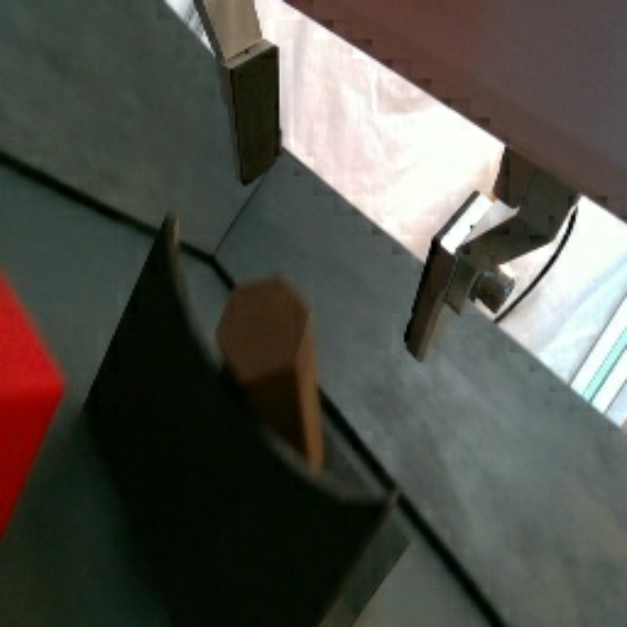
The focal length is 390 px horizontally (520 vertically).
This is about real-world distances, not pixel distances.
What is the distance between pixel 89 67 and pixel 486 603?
0.465 meters

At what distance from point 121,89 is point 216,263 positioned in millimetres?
165

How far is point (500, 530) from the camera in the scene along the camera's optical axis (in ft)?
0.982

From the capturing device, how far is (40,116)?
305mm

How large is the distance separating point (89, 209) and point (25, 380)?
0.297 metres

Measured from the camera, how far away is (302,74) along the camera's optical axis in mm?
770

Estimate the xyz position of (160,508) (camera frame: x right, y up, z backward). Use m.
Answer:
(-0.052, -0.052, -0.137)

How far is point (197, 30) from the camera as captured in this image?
2.896ft

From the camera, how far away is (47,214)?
280mm

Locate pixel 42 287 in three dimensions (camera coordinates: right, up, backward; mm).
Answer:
(-146, 12, -211)

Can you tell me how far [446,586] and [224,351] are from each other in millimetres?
235

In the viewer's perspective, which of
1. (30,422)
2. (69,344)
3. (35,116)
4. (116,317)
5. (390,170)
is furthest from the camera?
(390,170)

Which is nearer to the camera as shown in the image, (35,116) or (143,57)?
(35,116)

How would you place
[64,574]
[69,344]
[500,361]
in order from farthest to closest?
[500,361] > [69,344] > [64,574]

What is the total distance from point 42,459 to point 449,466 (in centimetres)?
29.4

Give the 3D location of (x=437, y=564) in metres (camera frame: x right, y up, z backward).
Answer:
(0.098, -0.139, -0.284)

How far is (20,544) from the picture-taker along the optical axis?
0.370ft

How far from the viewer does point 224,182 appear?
482 millimetres

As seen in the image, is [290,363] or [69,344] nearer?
[290,363]

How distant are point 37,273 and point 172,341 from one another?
0.131 m

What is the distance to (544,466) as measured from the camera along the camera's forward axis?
330mm

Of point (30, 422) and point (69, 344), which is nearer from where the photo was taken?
point (30, 422)

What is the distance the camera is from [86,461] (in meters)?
0.149
